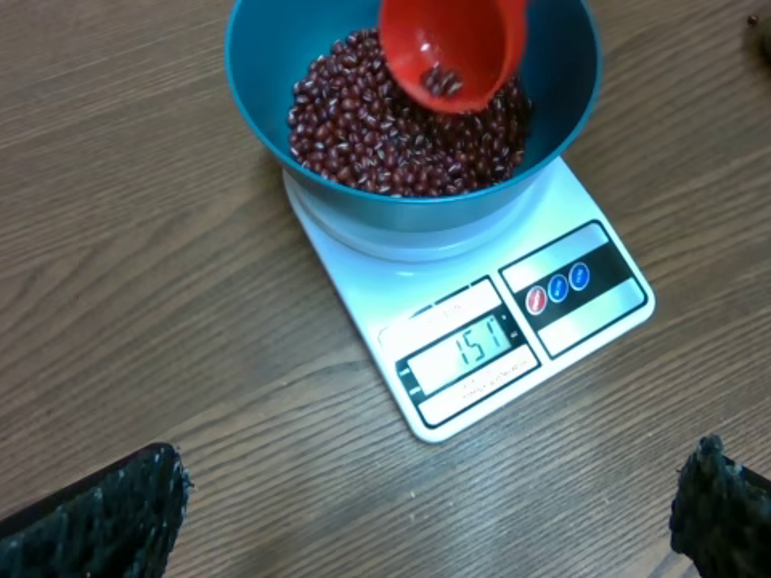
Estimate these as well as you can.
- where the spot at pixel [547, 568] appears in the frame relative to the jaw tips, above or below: below
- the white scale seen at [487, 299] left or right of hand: right
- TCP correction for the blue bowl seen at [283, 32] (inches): 3 to the left / 3 up
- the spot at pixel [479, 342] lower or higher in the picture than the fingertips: higher
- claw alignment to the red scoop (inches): 0 to the right / 3 up
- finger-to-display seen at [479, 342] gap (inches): 7
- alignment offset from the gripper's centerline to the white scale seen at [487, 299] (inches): 1 to the right / 2 down
